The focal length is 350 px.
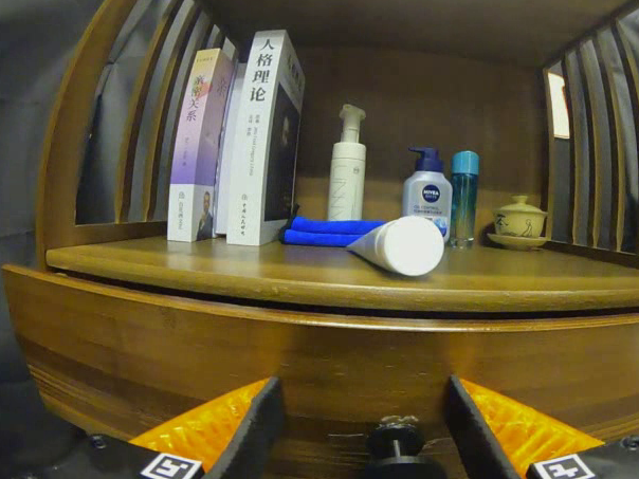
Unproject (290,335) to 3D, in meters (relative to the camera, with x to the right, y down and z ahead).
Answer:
(-0.014, 0.049, 0.150)

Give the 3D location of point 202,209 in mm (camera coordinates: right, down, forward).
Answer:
(-128, -37, 361)

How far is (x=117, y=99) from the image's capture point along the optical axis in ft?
2.395

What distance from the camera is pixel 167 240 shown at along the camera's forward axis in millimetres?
339

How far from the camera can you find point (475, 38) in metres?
0.420

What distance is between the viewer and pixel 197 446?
0.089m

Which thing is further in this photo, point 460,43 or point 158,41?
point 460,43

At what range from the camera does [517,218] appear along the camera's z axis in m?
0.408

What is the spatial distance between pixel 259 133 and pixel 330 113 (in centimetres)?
23.7

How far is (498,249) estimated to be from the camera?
443 millimetres

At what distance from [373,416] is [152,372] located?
0.122m

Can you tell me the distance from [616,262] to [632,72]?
0.268 metres

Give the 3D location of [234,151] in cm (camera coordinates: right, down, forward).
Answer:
(-8.9, -10.2, 33.7)

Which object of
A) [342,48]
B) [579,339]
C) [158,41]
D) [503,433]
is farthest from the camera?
[342,48]

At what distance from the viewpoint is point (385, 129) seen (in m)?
0.520

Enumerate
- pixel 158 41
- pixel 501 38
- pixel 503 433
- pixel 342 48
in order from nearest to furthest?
pixel 503 433
pixel 158 41
pixel 501 38
pixel 342 48

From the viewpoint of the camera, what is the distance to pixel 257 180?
1.102 ft

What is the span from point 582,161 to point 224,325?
0.503 meters

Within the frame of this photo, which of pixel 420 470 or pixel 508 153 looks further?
pixel 508 153

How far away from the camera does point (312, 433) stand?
15.2cm

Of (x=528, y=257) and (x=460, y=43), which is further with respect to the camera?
(x=460, y=43)

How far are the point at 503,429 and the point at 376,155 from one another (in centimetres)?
49.0

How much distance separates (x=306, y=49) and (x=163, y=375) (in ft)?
1.953
